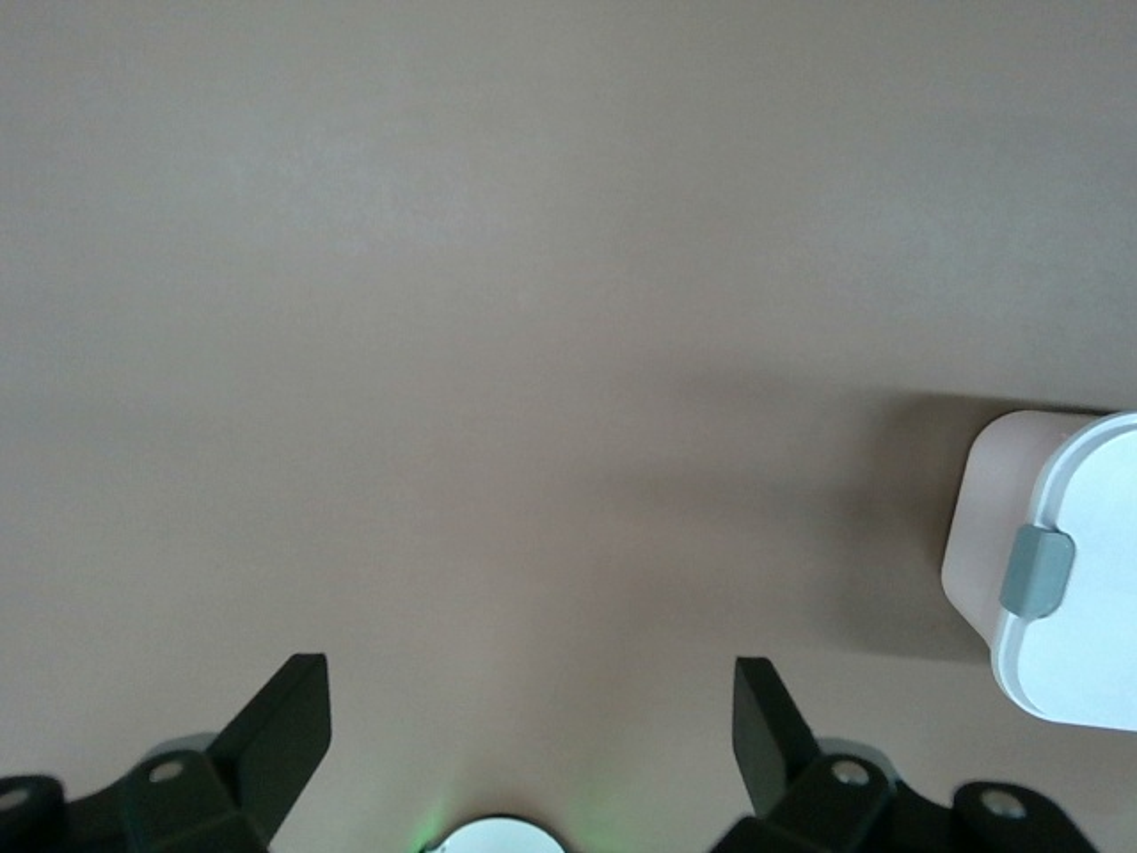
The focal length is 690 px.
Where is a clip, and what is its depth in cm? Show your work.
Location: (1038, 573)
Edge pixels: (1025, 620), (1050, 529)
Size in pixels = sqrt((1050 - 1025)**2 + (620 - 529)**2) = 94 px
Real size ~ 6.7 cm
Depth = focal length * real size / size in pixels = 690 * 6.7 / 94 = 49.2 cm
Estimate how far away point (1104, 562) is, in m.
0.478
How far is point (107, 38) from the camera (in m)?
0.550
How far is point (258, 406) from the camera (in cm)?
61.8
